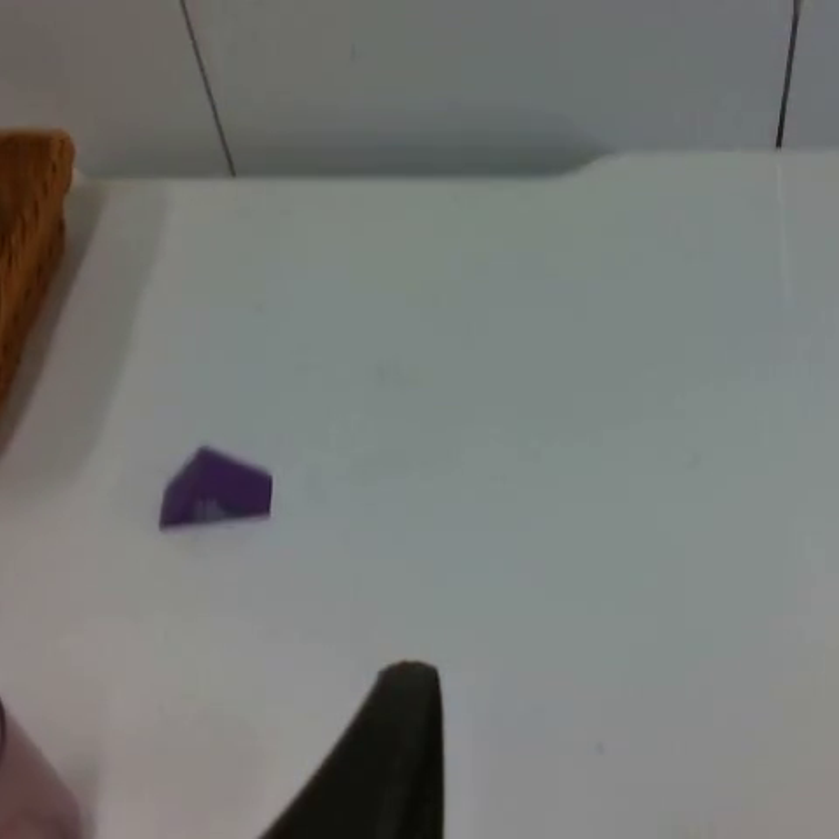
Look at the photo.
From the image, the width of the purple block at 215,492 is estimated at 1.6 inches.
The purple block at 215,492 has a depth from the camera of 21.9 inches.
